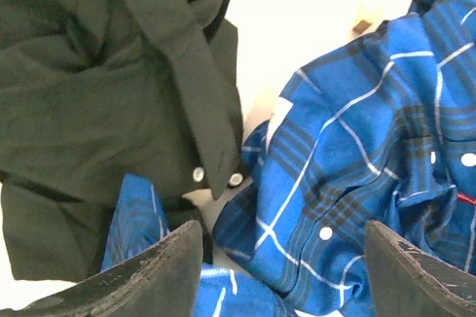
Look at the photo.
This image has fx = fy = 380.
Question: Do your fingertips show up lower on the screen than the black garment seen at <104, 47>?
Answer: Yes.

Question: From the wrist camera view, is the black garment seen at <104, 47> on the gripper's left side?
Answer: Yes.

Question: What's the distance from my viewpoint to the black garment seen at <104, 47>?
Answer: 248 millimetres.

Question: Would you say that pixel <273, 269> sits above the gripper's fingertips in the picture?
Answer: No.

